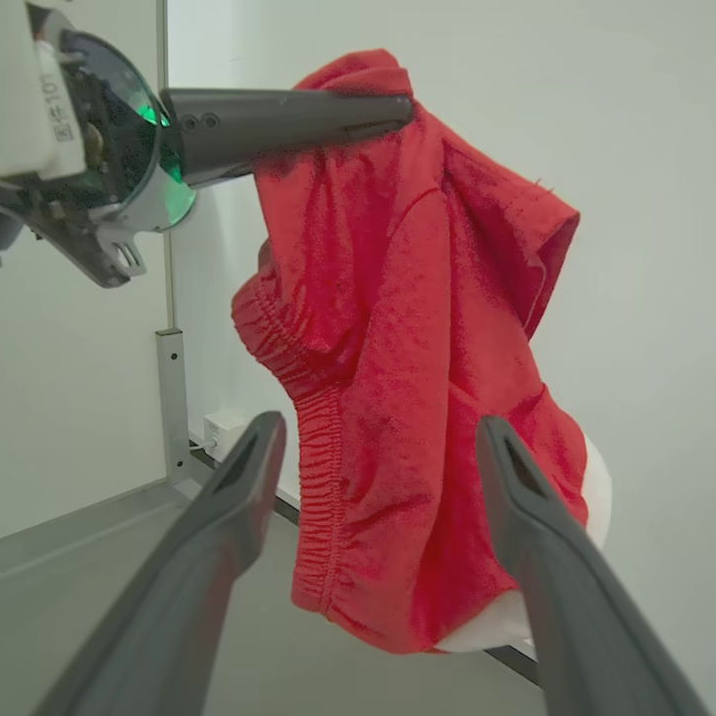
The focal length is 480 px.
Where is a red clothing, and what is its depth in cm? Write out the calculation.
Location: (390, 304)
Endpoints: (401, 131), (417, 651)
Span in pixels = √((417 - 401)² + (651 - 131)²) = 520 px
Real span ≈ 18.2 cm
Distance from the camera = focal length · real span / span in pixels = 480 · 18.2 / 520 = 16.8 cm
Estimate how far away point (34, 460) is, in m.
0.760
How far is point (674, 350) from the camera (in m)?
0.489
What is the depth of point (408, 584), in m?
0.160
